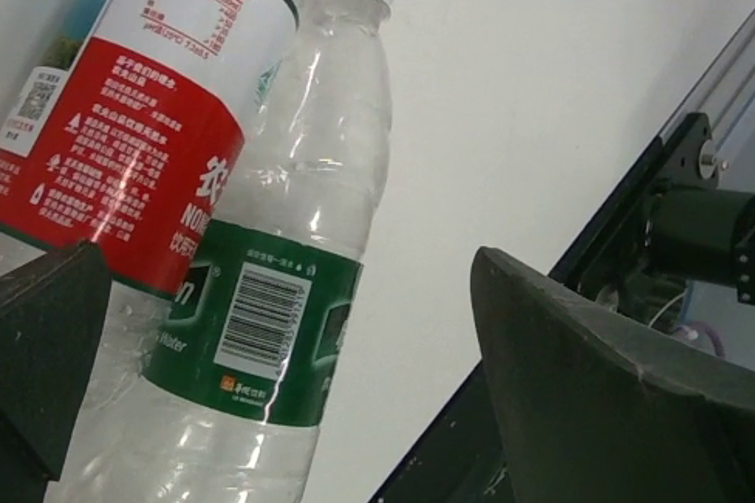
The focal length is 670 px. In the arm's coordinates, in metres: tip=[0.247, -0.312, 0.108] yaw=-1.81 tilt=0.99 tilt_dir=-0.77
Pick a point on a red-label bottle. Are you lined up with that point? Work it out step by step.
Red-label bottle: at (138, 129)
Going straight down, the gripper lands at: (193, 231)
Error right in the picture ≈ -0.017 m
Error up in the picture ≈ 0.029 m
Picture right, in the arm's axes = (cos(yaw), sin(yaw)) = (cos(-1.81), sin(-1.81)) = (-0.237, -0.972)
Picture up, in the arm's axes = (-sin(yaw), cos(yaw)) = (0.972, -0.237)
Move = error right × picture right + error up × picture up = -0.017 × (-0.237, -0.972) + 0.029 × (0.972, -0.237) = (0.032, 0.010) m
New position = tip + move = (0.247, -0.312) + (0.032, 0.010) = (0.279, -0.302) m
Length of the move = √(0.032² + 0.010²) = 0.034 m
Lined up (within 0.02 m)? 0.034 ≥ 0.02, so no
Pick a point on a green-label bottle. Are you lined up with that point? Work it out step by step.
Green-label bottle: at (269, 322)
Going straight down, the gripper lands at: (193, 231)
Error right in the picture ≈ 0.027 m
Error up in the picture ≈ -0.030 m
Picture right, in the arm's axes = (cos(yaw), sin(yaw)) = (cos(-1.81), sin(-1.81)) = (-0.237, -0.972)
Picture up, in the arm's axes = (-sin(yaw), cos(yaw)) = (0.972, -0.237)
Move = error right × picture right + error up × picture up = 0.027 × (-0.237, -0.972) + (-0.030) × (0.972, -0.237) = (-0.036, -0.019) m
New position = tip + move = (0.247, -0.312) + (-0.036, -0.019) = (0.211, -0.331) m
Length of the move = √((-0.036)² + (-0.019)²) = 0.041 m
Lined up (within 0.02 m)? 0.041 ≥ 0.02, so no
